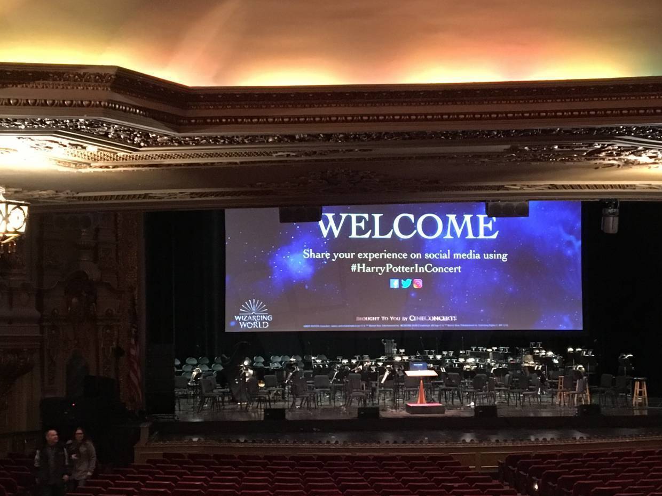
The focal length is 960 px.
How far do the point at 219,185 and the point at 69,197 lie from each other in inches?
82.5

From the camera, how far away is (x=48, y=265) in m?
20.1

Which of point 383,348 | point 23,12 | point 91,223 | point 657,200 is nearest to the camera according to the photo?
point 23,12

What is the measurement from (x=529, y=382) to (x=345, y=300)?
4696 mm

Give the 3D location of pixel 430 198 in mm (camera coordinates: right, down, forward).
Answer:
(1248, -619, 12139)

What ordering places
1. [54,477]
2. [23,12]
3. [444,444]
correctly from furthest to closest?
[444,444] > [54,477] > [23,12]

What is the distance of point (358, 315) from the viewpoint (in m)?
22.4

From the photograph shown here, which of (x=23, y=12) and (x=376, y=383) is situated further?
(x=376, y=383)

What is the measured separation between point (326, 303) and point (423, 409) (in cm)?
425

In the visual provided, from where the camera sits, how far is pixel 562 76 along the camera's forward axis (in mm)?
7880

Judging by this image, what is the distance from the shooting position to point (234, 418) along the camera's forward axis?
19.7 m

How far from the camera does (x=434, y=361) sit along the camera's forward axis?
2283 cm

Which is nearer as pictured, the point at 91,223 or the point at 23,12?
the point at 23,12

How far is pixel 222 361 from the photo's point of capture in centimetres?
2434

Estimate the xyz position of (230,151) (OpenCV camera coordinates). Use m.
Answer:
(-0.88, -0.85, 8.72)

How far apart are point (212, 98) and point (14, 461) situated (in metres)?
8.92

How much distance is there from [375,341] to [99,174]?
16155 millimetres

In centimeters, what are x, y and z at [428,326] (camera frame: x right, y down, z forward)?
(229, 184, 2231)

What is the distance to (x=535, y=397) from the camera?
833 inches

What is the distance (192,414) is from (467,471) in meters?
9.18

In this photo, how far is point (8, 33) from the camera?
6.84 metres

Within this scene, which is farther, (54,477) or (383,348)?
(383,348)

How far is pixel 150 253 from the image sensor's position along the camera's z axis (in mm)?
23702
